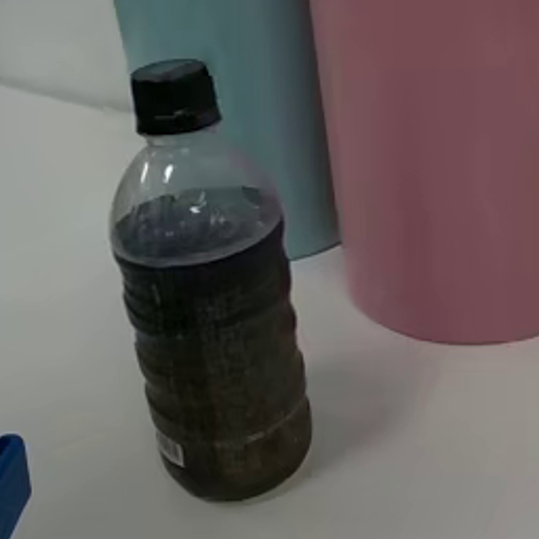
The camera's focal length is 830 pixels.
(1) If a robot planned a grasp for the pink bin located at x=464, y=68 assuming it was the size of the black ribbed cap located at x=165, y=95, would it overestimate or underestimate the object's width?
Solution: Underestimate
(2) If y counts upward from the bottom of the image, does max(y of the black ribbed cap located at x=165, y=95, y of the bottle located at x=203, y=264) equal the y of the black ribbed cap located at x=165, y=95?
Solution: Yes
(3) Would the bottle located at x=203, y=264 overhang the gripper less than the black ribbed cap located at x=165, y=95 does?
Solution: No
